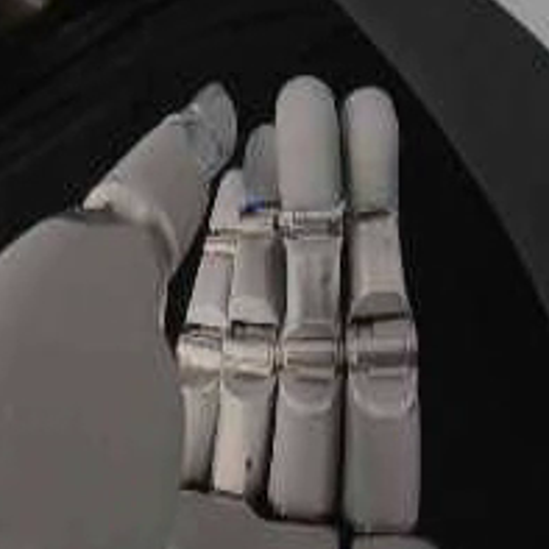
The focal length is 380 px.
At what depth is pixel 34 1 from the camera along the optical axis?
3.114ft

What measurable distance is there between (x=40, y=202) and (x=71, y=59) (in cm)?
49.2

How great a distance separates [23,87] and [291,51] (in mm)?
899

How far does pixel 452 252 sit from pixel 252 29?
635 millimetres

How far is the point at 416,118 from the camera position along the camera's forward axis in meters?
0.685

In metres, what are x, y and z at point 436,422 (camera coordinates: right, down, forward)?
(0.225, 0.153, 0.499)

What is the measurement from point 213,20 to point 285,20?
20.6 centimetres

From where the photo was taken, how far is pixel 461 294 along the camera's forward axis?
56.1 centimetres

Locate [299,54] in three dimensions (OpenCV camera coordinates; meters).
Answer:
(0.076, -0.391, 0.829)

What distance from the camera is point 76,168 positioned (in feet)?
2.700

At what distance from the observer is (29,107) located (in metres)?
0.995

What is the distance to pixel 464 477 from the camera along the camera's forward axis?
47.0 cm

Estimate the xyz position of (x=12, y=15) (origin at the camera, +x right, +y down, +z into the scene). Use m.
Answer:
(-0.806, -0.713, 0.937)

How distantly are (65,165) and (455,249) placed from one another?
856 millimetres

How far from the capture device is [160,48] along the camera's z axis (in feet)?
3.105

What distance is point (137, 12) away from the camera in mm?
1037

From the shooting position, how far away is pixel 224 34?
91.1 centimetres
